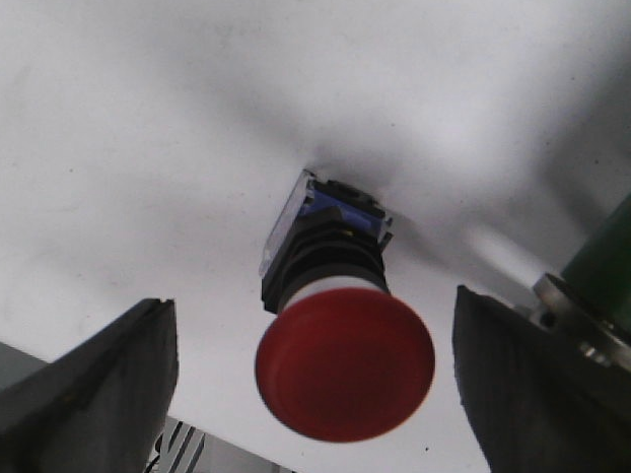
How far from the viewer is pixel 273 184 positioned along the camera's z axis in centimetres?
16.6

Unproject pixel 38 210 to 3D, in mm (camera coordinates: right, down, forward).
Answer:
(-91, -9, 165)

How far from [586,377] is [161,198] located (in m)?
0.132

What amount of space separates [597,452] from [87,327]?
6.60 inches

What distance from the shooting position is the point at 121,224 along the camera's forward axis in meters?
0.169

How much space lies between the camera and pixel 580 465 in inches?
2.91

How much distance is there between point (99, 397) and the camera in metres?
0.080

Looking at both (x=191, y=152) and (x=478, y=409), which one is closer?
(x=478, y=409)

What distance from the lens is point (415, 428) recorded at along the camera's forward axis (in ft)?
0.711

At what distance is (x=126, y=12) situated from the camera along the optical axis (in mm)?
142

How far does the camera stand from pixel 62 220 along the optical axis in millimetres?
167

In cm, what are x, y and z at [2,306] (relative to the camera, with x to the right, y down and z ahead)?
(-11.1, 2.5, 17.9)

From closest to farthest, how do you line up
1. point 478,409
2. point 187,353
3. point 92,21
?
point 478,409 < point 92,21 < point 187,353

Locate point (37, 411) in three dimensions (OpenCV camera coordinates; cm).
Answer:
(-3.7, 2.3, 6.8)

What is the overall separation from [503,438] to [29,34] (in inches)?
6.28

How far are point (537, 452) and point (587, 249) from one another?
5.5cm

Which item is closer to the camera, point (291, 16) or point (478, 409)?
point (478, 409)

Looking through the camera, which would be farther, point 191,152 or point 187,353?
point 187,353

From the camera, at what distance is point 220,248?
175 mm

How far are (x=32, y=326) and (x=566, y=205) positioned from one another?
0.196 metres

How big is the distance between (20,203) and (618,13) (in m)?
0.198

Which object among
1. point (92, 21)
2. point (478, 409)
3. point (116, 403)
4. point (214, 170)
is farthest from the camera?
point (214, 170)

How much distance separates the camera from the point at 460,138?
16.4 centimetres
